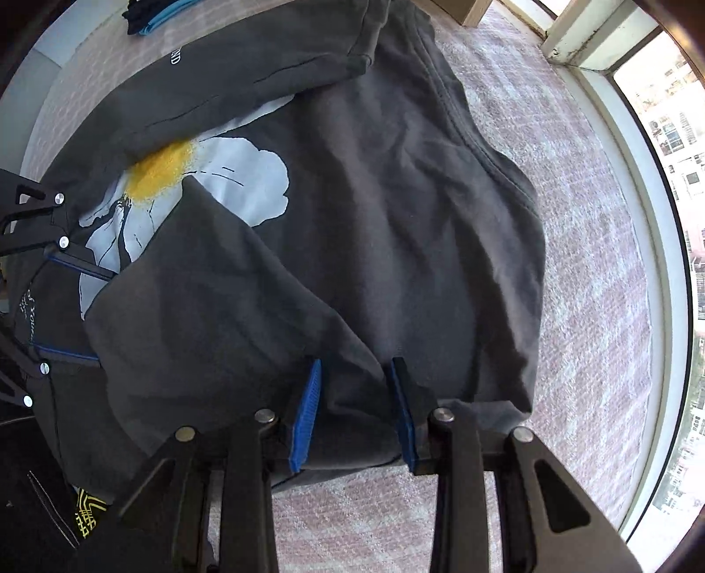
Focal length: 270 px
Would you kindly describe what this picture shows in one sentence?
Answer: Black robotic grippers with blue pads are at a dark grey garment with a white and yellow flower print, spread on a pale pinkish checked surface beside a window.
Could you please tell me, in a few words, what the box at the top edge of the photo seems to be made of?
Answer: Brown cardboard
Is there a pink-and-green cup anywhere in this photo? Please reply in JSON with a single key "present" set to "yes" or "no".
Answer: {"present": "no"}
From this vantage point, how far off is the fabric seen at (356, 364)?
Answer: 11.2 centimeters.
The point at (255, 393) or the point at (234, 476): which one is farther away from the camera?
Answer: The point at (255, 393).
